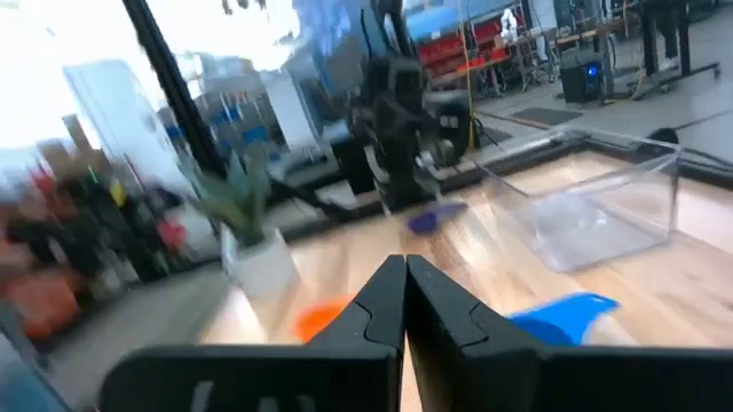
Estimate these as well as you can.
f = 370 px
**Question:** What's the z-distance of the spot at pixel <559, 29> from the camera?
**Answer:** Approximately 4.3 meters.

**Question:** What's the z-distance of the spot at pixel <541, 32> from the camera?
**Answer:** Approximately 4.4 meters.

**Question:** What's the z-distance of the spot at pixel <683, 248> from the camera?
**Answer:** Approximately 0.4 meters.

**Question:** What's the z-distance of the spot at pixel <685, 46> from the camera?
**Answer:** Approximately 3.8 meters.

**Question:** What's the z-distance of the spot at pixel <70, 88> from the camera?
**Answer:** Approximately 3.3 meters.

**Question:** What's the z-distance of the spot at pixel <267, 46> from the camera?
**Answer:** Approximately 3.4 meters.

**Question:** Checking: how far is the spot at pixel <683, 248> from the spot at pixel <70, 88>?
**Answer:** Estimated: 4.4 meters.

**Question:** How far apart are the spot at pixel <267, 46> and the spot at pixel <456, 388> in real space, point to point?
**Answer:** Estimated: 3.7 meters.

